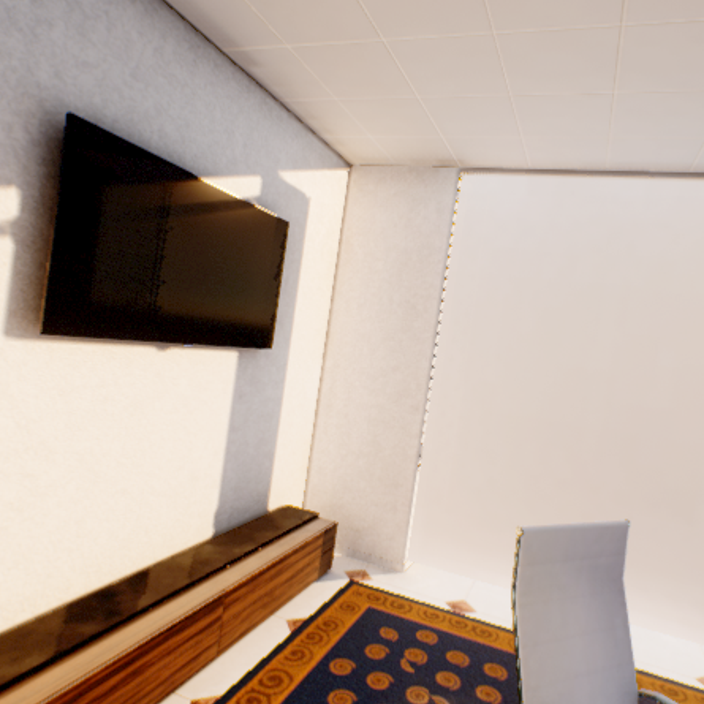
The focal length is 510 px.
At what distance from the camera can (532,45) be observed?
6.83 ft

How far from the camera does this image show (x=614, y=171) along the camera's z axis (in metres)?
3.17

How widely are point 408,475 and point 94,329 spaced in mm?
2346

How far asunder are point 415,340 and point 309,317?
0.80 metres

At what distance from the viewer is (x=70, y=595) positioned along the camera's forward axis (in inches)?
92.6

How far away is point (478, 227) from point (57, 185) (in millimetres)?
2900

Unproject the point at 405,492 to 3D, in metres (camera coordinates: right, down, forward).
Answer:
(0.42, 1.05, 3.73)

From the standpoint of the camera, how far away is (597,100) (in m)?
2.39

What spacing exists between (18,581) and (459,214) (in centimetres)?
330

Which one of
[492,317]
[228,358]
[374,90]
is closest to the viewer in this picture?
[374,90]

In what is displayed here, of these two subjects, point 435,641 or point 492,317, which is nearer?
point 435,641

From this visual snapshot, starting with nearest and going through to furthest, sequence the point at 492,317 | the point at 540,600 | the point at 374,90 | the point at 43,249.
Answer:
the point at 540,600 < the point at 43,249 < the point at 374,90 < the point at 492,317

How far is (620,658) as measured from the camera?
1506 millimetres

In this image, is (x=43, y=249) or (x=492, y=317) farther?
(x=492, y=317)

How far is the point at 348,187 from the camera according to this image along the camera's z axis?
402cm

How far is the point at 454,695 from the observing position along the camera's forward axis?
241cm

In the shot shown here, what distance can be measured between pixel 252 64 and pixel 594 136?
6.29 feet

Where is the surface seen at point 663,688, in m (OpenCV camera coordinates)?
(1.70, 1.84, 2.55)

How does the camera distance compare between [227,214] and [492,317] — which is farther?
[492,317]

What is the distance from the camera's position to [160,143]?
2.44 meters

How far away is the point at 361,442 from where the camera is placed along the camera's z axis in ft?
12.8

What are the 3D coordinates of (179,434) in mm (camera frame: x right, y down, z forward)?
(-886, 434, 2795)

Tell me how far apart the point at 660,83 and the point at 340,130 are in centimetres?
192
